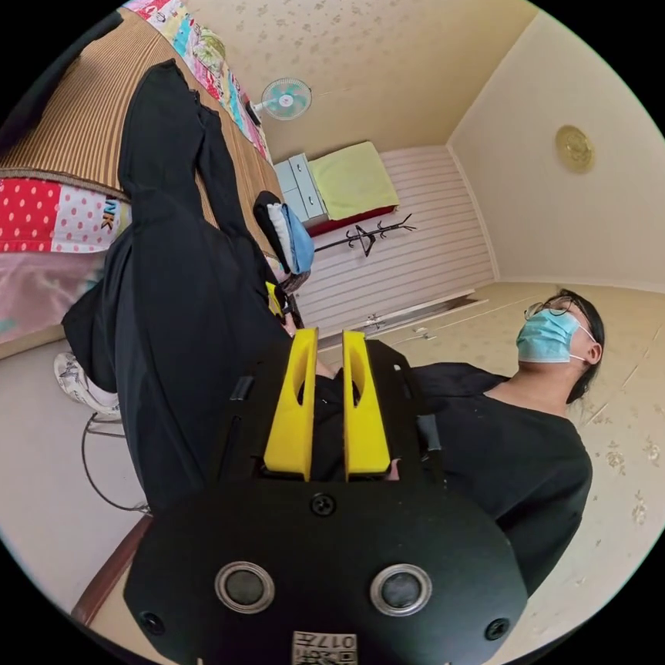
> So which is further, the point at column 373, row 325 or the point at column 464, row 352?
The point at column 373, row 325
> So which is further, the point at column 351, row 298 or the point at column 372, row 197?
The point at column 351, row 298
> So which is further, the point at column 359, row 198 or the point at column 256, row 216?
The point at column 359, row 198
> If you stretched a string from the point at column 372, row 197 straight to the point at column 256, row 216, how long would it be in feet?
6.6 ft
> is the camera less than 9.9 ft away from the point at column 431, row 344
Yes
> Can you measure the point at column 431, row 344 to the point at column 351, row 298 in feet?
5.4 ft
